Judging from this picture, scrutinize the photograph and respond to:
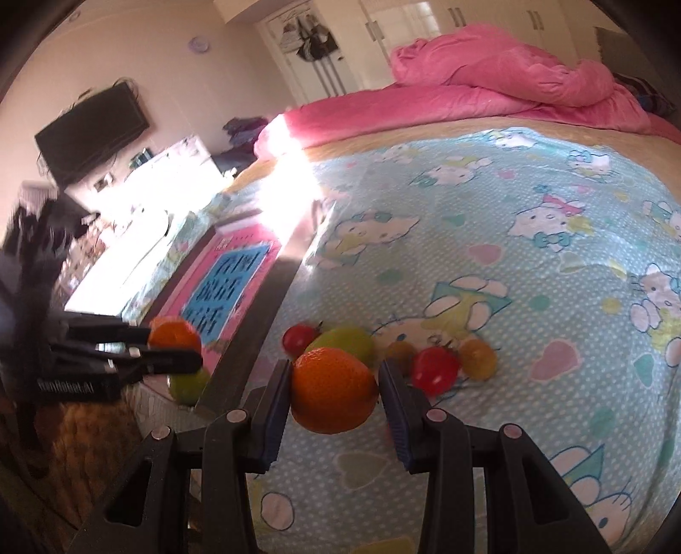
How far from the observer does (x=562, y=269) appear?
0.513ft

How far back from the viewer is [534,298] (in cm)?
15.6

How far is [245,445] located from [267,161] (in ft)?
3.21

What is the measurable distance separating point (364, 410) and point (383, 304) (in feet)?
0.40

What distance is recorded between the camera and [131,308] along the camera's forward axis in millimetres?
428

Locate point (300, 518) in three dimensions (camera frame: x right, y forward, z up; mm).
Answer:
(-23, 118, -137)

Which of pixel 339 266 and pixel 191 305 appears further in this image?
pixel 191 305

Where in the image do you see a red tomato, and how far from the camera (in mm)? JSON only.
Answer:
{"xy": [299, 336], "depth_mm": 201}

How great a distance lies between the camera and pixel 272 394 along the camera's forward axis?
8.8 cm

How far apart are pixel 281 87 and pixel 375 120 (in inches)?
114.21

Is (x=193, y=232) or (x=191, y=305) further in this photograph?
(x=193, y=232)

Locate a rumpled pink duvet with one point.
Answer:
(490, 77)

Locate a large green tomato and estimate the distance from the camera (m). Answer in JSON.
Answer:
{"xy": [348, 341], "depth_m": 0.172}

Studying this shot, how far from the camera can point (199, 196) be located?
136.8 cm

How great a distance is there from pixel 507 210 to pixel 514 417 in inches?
8.53

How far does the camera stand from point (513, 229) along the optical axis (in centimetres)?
20.7

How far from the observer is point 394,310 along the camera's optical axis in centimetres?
20.5

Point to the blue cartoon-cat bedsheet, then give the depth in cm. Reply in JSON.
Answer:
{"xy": [532, 264], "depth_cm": 17.4}

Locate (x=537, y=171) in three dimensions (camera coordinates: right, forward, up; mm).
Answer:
(278, 252, 177)

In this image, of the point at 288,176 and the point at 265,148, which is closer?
the point at 288,176

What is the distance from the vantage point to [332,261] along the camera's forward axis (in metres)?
0.28

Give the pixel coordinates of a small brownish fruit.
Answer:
[400,352]
